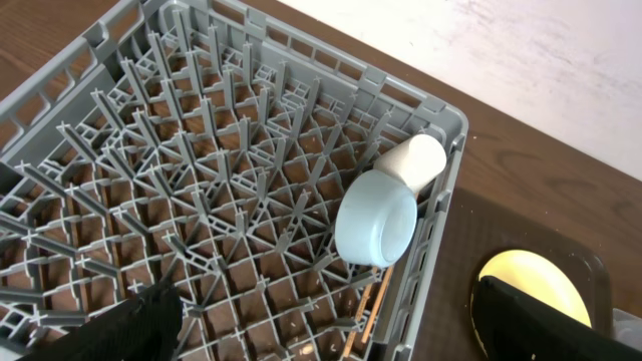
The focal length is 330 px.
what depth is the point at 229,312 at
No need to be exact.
39 centimetres
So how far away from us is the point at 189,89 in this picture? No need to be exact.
50 centimetres
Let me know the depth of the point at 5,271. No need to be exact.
36 centimetres
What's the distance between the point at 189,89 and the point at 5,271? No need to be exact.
31 centimetres
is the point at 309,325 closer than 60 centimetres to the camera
yes
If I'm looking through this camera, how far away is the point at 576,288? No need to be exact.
50 centimetres
